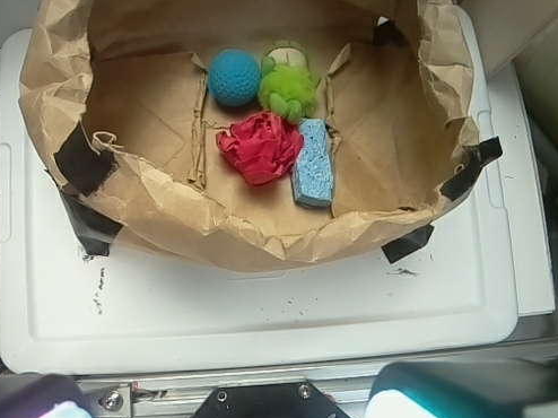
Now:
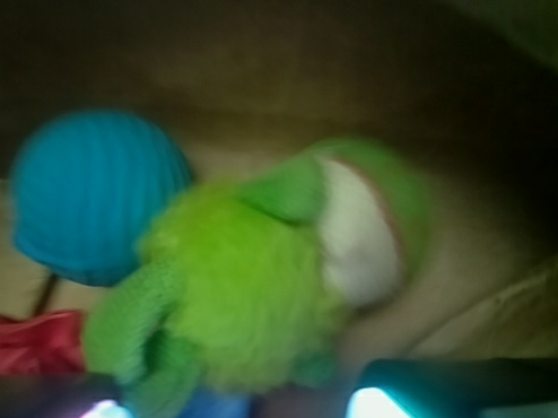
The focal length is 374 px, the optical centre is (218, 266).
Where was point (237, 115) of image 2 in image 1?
[258, 29]
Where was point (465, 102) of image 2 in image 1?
[322, 13]
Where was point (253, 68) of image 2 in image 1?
[263, 12]
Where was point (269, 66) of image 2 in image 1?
[267, 11]
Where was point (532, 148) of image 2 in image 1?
[343, 24]
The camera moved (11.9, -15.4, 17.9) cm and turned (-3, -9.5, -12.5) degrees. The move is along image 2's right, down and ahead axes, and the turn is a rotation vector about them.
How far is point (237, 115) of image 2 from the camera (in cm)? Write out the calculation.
In image 1: (258, 29)
Lens distortion: too large to triangulate
Depth ≈ 9.5 cm
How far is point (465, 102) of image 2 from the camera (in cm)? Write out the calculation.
In image 1: (322, 13)
Lens distortion: too large to triangulate
Depth ≈ 7.7 cm
